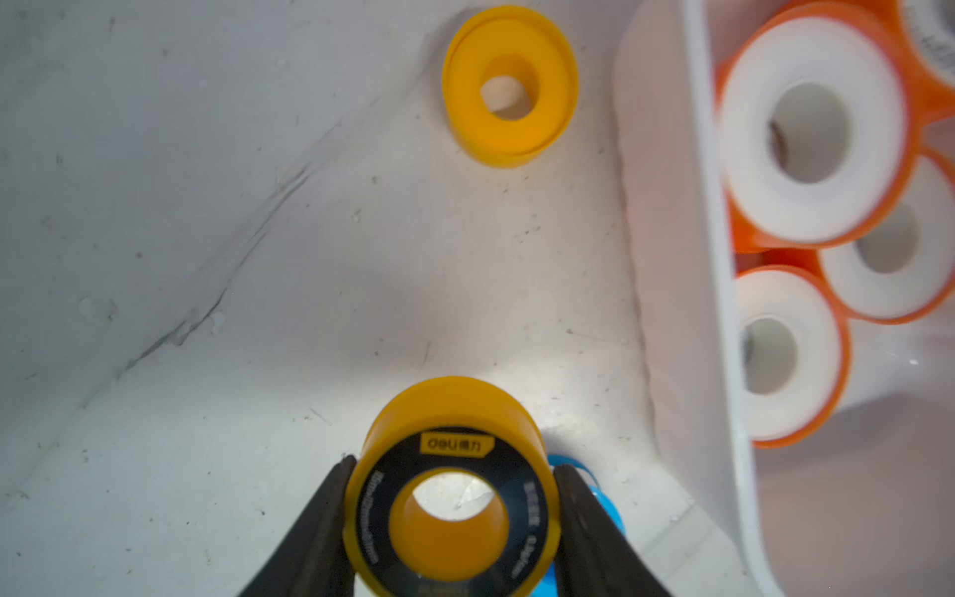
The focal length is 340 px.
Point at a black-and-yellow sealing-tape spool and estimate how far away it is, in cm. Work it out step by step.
Position in the image: (452, 424)
Opposite edges: (347, 487), (556, 487)
Apparent size = 556 − 347 = 209 px
Actual size ≈ 5.0 cm
Distance = focal length × actual size ÷ apparent size = 340 × 5.0 ÷ 209 = 8.1 cm
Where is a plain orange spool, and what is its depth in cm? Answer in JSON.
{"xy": [751, 239], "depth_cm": 11.5}
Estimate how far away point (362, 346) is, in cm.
15.6
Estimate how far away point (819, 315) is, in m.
0.142
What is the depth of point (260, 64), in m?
0.147
